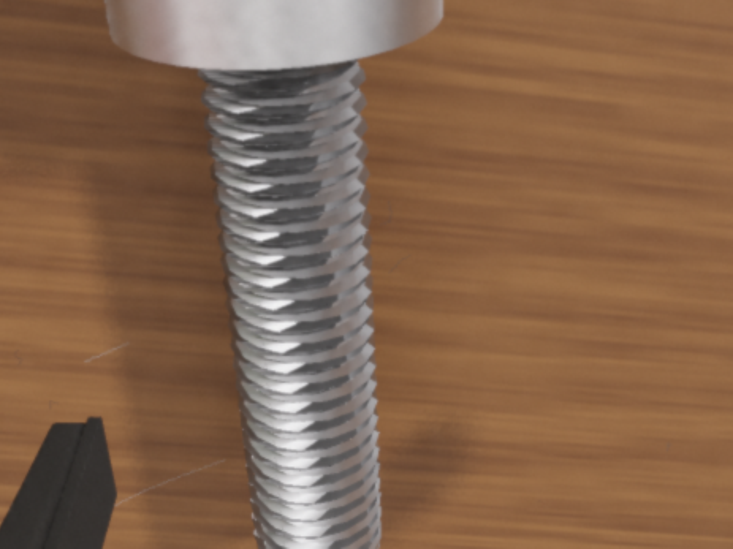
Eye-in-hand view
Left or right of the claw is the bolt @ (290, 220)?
To reach the bolt @ (290, 220), the hand has to go left.
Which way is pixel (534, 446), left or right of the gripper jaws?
To center on pixel (534, 446), the arm must translate right.
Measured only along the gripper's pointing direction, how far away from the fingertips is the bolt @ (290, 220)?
Along the tool axis, the bolt @ (290, 220) sits beyond the tool tip by 1.4 cm.
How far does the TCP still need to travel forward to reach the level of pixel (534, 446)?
Ignoring sideways offset, pixel (534, 446) is ahead of the fingertips along the gripper's pointing direction by 3.8 cm.
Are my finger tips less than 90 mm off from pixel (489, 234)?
Yes
